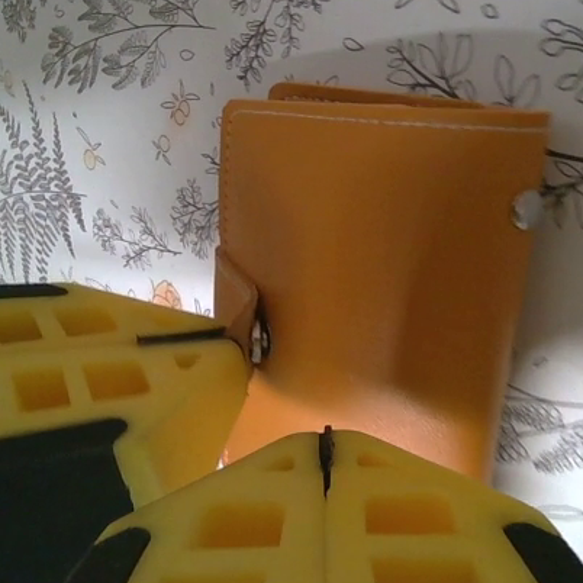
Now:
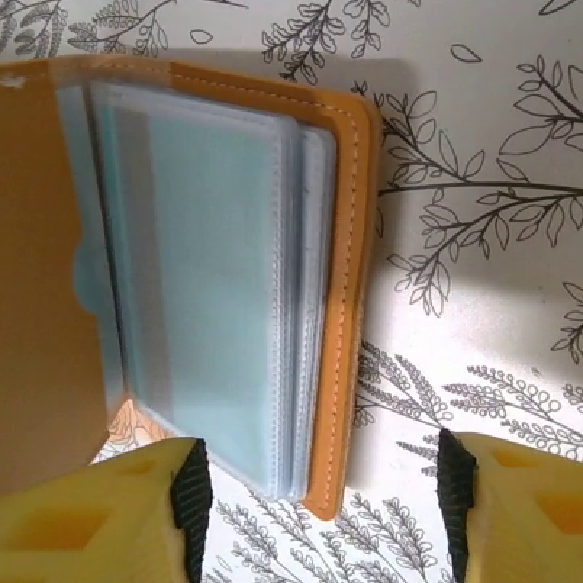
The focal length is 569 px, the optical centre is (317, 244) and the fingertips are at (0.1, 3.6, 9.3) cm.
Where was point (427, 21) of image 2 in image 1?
[326, 23]
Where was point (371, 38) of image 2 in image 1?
[293, 41]
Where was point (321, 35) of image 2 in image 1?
[262, 43]
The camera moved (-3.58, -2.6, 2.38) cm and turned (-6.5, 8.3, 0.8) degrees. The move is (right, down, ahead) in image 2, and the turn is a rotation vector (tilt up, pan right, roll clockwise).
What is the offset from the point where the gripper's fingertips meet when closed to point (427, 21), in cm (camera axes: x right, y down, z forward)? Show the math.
In image 1: (326, 23)
Lens distortion: small
Without the rotation = (326, 23) rotated by (6.5, -8.3, -0.8) degrees = (238, -57)
Disparity in x = 238 - 427 = -189 px
Pixels from centre = 238 - 317 = -79 px
Depth = (focal length × move right - pixels from centre × move ahead) / disparity = (569 × (-3.58) - (-79) × 2.38) / (-189) = (-2037.02 - (-188.02)) / (-189) = -1849 / (-189) = 9.8 cm
Right of the camera = (x - centre x) × depth / focal length = (427 - 317) × 9.8 / 569 = 1.9 cm
Down from the camera = (y - centre y) × depth / focal length = (21 - 244) × 9.8 / 569 = -3.8 cm
Offset = (right, down, depth) - fingertips = (1.9, -3.8, 9.8) - (0.1, 3.6, 9.3) = (1.8, -7.4, 0.5) cm
Would closing now pinch that exact spot? no
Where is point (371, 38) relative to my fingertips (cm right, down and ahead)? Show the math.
In image 1: (293, 41)
Lens distortion: small
Without the rotation = (293, 41) rotated by (6.5, -8.3, -0.8) degrees = (202, -39)
Disparity in x = 202 - 371 = -169 px
Pixels from centre = 202 - 317 = -115 px
Depth = (focal length × move right - pixels from centre × move ahead) / disparity = (569 × (-3.58) - (-115) × 2.38) / (-169) = (-2037.02 - (-273.7)) / (-169) = -1763.32 / (-169) = 10.4 cm
Right of the camera = (x - centre x) × depth / focal length = (371 - 317) × 10.4 / 569 = 1.0 cm
Down from the camera = (y - centre y) × depth / focal length = (38 - 244) × 10.4 / 569 = -3.8 cm
Offset = (right, down, depth) - fingertips = (1.0, -3.8, 10.4) - (0.1, 3.6, 9.3) = (0.9, -7.4, 1.1) cm
Would closing now pinch that exact spot? no
